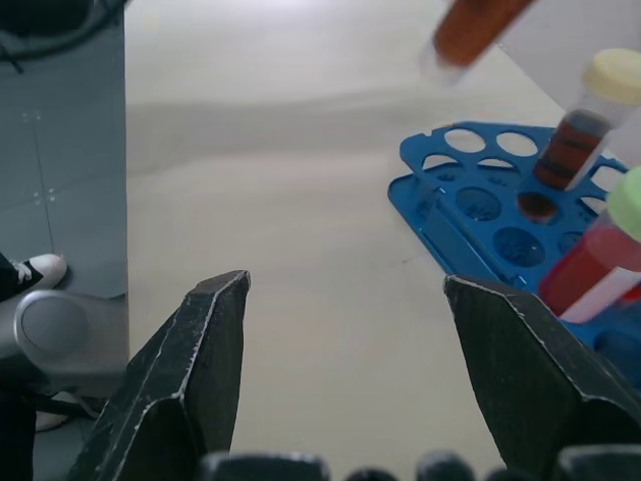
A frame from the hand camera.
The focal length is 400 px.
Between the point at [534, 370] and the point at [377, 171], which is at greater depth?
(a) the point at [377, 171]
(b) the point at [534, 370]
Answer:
a
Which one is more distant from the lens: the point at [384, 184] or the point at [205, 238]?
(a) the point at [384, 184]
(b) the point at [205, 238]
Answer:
a
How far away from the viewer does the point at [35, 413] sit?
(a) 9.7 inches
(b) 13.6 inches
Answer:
b
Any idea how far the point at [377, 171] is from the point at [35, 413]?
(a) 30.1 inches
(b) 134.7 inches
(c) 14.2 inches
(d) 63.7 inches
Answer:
c
